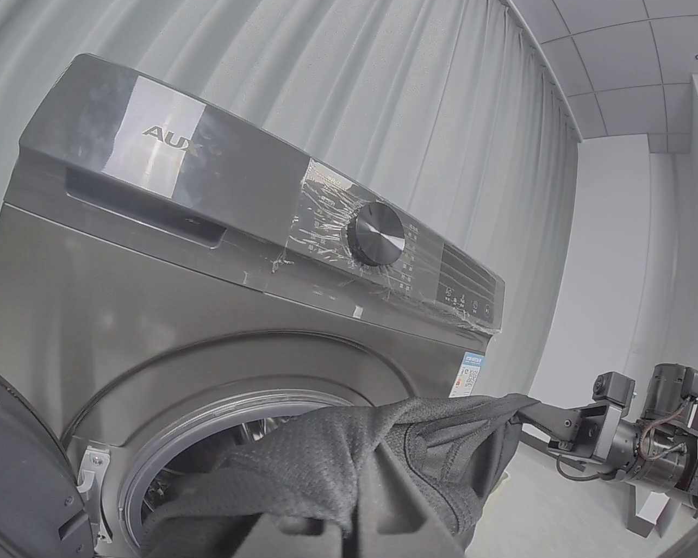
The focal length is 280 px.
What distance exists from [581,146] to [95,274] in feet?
11.662

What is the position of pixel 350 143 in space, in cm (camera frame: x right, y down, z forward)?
(0.6, -43.8, 86.0)

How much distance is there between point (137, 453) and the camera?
0.604 feet

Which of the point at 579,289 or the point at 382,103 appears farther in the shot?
the point at 579,289

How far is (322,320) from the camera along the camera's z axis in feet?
0.827

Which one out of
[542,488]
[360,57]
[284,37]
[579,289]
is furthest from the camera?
[579,289]

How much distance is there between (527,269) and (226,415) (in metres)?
1.918

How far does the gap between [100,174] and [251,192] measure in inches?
4.22

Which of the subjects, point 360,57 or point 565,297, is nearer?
point 360,57

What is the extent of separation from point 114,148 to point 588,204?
3.103 metres

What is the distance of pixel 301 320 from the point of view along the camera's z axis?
0.792 feet

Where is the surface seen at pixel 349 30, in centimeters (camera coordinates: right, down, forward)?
(0.6, -88.9, 80.6)

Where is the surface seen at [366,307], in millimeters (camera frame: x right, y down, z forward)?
(17, 28, 275)

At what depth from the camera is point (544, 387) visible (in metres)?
1.960

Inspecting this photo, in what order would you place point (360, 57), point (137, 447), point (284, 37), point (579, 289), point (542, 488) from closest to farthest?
point (137, 447) → point (284, 37) → point (360, 57) → point (542, 488) → point (579, 289)

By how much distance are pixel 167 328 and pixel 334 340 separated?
150mm

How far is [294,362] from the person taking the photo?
25.7cm

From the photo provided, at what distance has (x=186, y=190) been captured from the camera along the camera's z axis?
172 millimetres

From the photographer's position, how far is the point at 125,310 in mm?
168

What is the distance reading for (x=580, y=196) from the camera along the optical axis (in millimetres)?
2143

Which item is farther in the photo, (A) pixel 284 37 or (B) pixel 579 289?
(B) pixel 579 289

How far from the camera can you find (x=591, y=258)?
1950mm

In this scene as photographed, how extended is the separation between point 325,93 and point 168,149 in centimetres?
80.8
